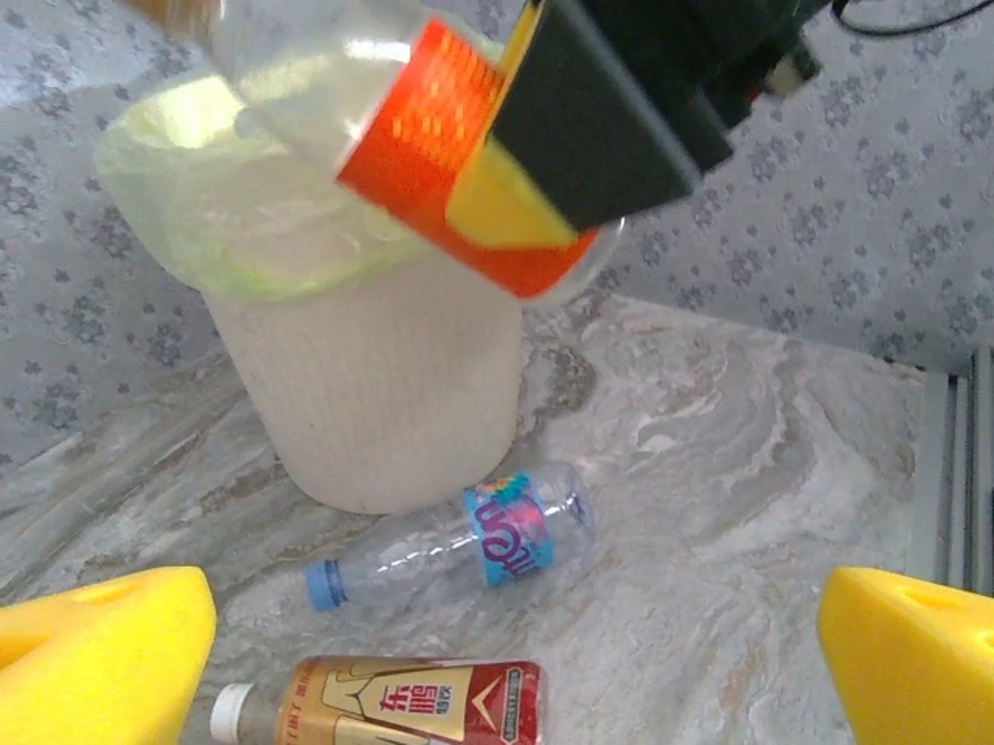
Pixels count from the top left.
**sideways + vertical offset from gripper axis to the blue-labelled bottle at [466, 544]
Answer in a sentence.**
The sideways and vertical offset from the gripper's axis to the blue-labelled bottle at [466, 544] is 1.2 in to the left and 8.4 in down.

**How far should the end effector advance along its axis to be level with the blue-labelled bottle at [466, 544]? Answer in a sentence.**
Only counting the approach direction, the blue-labelled bottle at [466, 544] is forward of the fingertip plane by 10.1 in.

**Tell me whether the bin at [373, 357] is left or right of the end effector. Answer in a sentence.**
To reach the bin at [373, 357], the hand has to go left.

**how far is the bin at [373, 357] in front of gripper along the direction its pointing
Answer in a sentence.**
The axial distance from the jaws to the bin at [373, 357] is 11.1 in.

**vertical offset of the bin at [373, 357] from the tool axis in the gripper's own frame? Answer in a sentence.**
For the arm to point straight at the bin at [373, 357], its up/down shift in the gripper's own frame is 3.4 in down.

